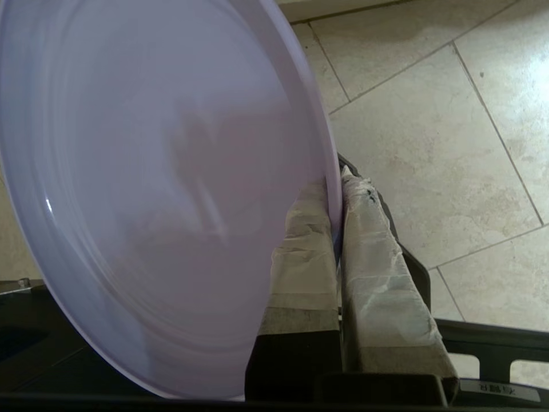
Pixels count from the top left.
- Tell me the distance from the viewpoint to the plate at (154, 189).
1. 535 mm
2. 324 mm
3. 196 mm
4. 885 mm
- 3
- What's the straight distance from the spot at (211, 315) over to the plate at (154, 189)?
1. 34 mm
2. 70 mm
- 2
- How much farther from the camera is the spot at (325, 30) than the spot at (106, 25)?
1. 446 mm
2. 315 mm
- 1
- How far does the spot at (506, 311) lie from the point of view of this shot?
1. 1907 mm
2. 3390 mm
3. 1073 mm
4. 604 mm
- 4
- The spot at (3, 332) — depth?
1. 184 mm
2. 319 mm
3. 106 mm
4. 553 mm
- 2
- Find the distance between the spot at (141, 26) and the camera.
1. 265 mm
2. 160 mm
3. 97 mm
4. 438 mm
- 2
